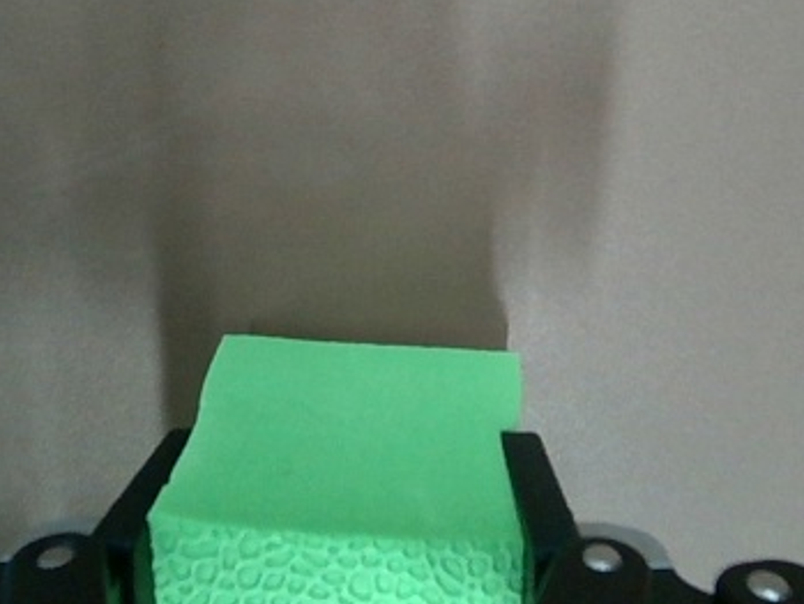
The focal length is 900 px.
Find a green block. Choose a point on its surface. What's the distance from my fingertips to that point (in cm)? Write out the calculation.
Where the fingertips would meet: pixel (352, 509), depth ≈ 16.4 cm
Green block: pixel (337, 531), depth ≈ 12.4 cm
Ahead = object depth - fingertip depth = 12.4 - 16.4 = -4.0 cm
Right of the fingertips ≈ 0.0 cm
Down from the fingertips ≈ -1.2 cm
Straight-line distance = √(ahead² + right² + down²) = √((-4.0)² + 0.0² + (-1.2)²) = 4.2 cm
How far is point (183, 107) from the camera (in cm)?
17.2
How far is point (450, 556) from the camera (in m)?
0.12
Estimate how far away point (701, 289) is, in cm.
18.7
